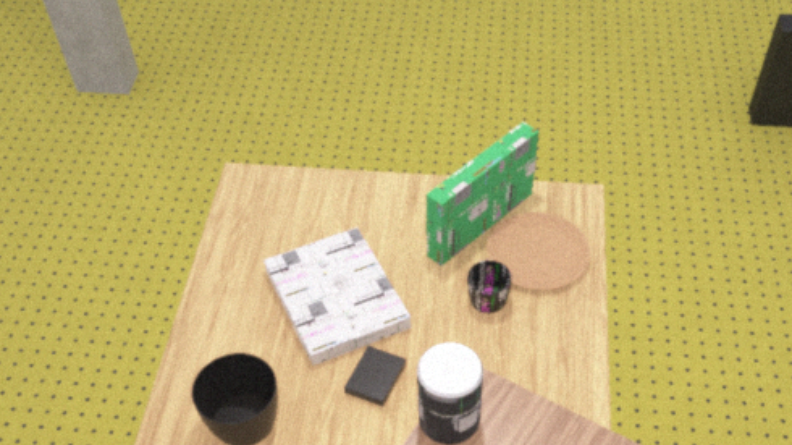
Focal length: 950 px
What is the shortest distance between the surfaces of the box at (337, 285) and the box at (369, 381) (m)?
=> 0.01 meters
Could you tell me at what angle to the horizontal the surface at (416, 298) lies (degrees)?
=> 0 degrees
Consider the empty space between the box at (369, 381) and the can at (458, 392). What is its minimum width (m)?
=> 0.04 meters
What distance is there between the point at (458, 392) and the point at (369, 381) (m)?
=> 0.16 meters
